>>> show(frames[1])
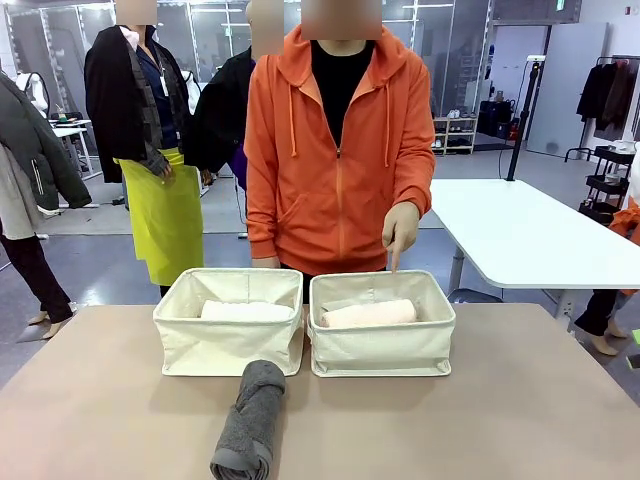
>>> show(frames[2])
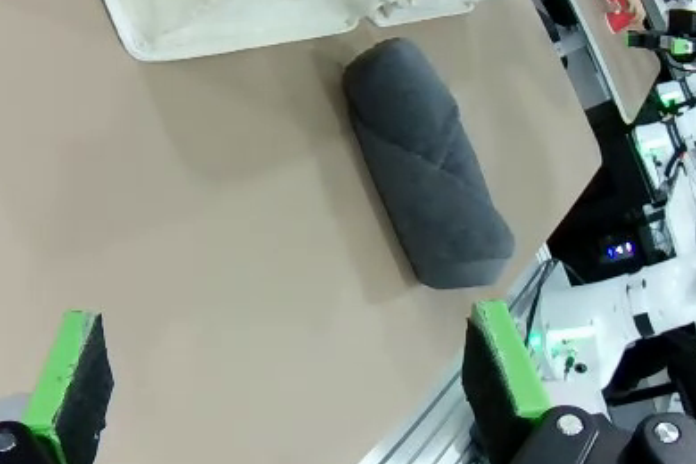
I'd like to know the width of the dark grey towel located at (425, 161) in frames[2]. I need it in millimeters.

90

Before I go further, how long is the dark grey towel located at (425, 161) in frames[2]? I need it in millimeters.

215

